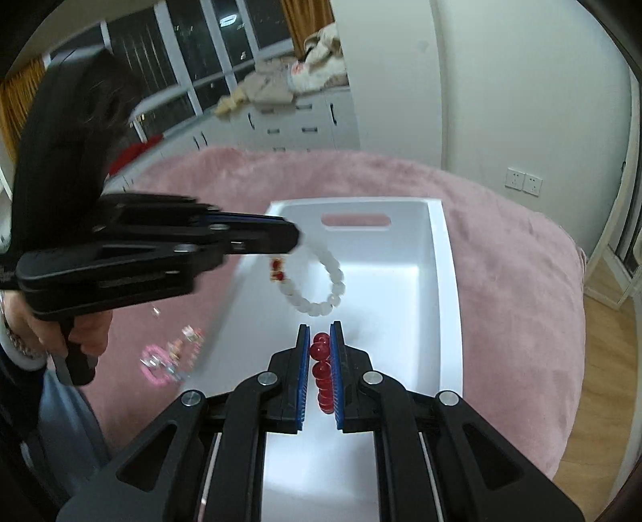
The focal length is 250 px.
What is the distance between the camera and the box @ (437, 289) (mm)?
159 millimeters

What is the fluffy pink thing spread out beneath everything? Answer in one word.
Blanket

what is distance of the pink fuzzy blanket @ (514, 273) to the camera
Measure in mm.
227 millimeters

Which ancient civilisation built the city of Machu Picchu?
The Inca

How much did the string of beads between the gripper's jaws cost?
Can't tell the price from a photo.

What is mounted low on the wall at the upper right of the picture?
It is a pair of white wall plates, which look like switches or sockets.

Estimate the camera's range to the white dresser @ (297, 121). Measure in mm.
1464 millimeters

Does the spot at pixel (281, 213) fall at a range of less than 100 millimeters from the camera? Yes or no?
no

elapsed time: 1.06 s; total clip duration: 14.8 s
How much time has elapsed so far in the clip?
The elapsed time is 1.06 s.

